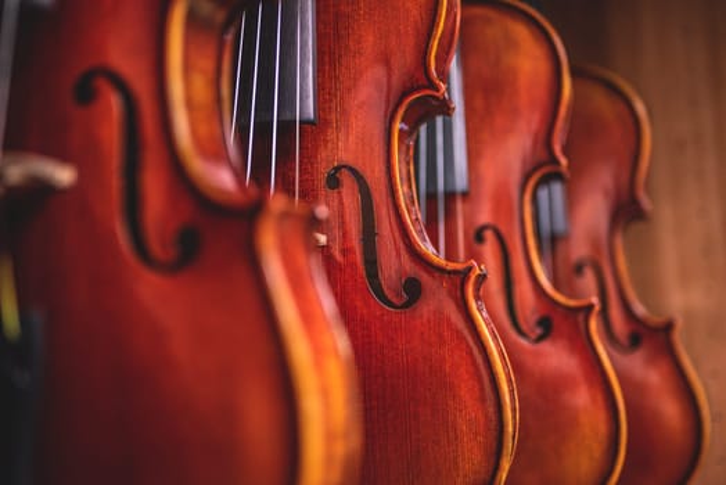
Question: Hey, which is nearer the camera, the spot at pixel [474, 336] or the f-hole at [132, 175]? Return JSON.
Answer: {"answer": "f-hole at [132, 175]"}

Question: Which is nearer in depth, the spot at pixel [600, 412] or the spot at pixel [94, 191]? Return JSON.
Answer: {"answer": "spot at pixel [94, 191]"}

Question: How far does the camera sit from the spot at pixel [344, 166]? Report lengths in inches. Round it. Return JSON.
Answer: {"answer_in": 19}

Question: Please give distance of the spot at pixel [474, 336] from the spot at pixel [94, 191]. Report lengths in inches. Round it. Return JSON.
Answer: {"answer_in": 7}

